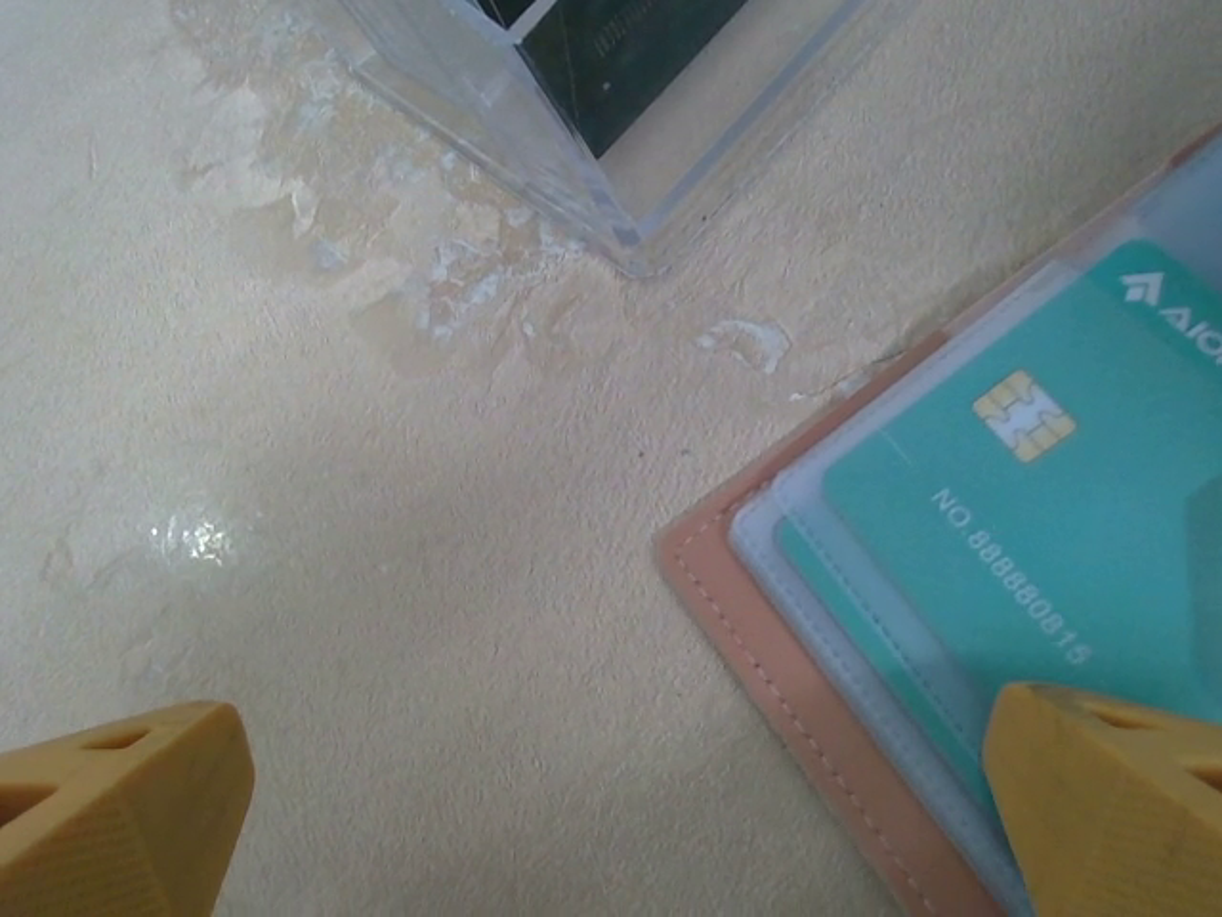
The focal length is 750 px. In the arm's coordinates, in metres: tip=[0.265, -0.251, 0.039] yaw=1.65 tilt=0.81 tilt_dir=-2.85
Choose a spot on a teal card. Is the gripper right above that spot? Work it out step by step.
Teal card: at (1032, 480)
Going straight down, the gripper lands at: (642, 722)
Offset right in the picture ≈ 0.057 m
Offset up in the picture ≈ 0.031 m
Picture right, in the arm's axes = (cos(yaw), sin(yaw)) = (cos(1.65), sin(1.65)) = (-0.079, 0.997)
Picture up, in the arm's axes = (-sin(yaw), cos(yaw)) = (-0.997, -0.079)
Move = offset right × picture right + offset up × picture up = 0.057 × (-0.079, 0.997) + 0.031 × (-0.997, -0.079) = (-0.035, 0.054) m
New position = tip + move = (0.265, -0.251) + (-0.035, 0.054) = (0.230, -0.197) m
Length of the move = √((-0.035)² + 0.054²) = 0.064 m
Lined up (within 0.02 m)? 0.064 ≥ 0.02, so no
